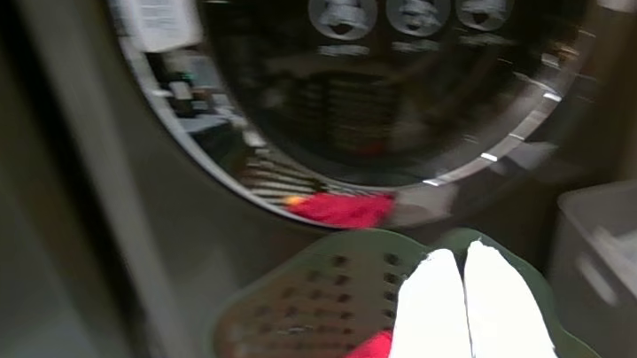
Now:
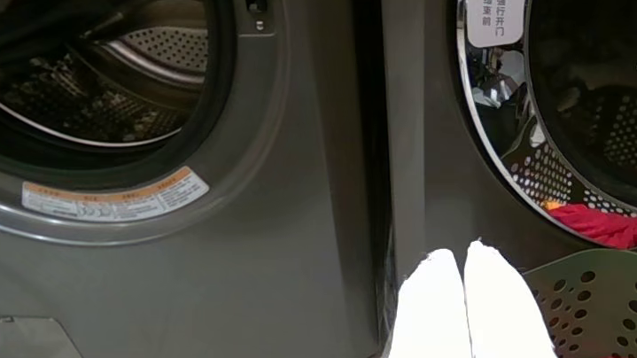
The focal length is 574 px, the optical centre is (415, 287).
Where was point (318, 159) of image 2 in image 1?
[6, 202]
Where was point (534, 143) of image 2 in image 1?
[252, 143]
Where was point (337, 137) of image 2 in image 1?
[24, 174]
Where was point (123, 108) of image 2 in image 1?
out of view
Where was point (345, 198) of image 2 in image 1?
[58, 239]
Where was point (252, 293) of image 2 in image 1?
out of view
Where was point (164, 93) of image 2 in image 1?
out of view
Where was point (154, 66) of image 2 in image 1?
out of view
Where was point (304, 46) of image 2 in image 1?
out of view
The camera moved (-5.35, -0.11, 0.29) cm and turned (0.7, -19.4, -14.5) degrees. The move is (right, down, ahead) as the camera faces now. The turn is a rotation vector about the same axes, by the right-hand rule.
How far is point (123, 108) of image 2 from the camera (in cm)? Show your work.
In image 1: out of view, so can't triangulate
Estimated depth ≈ 100.4 cm
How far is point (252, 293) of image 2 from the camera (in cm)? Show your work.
In image 1: out of view, so can't triangulate
Estimated depth ≈ 78.5 cm
